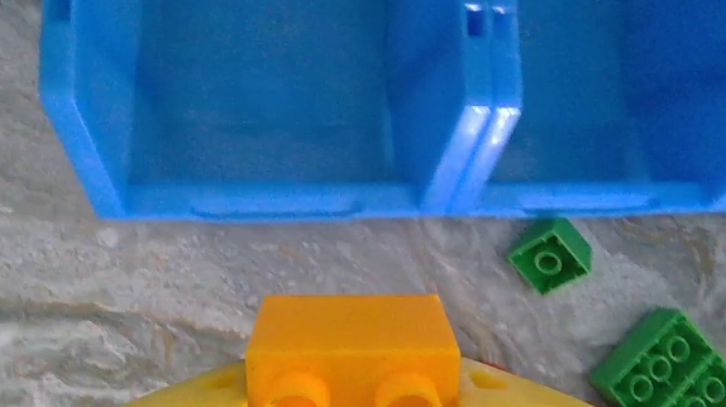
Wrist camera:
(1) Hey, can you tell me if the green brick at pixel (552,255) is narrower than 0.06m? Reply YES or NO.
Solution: YES
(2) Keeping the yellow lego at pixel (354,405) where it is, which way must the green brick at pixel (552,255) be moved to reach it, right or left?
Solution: Left
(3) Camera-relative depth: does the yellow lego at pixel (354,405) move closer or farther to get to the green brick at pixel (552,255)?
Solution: Farther
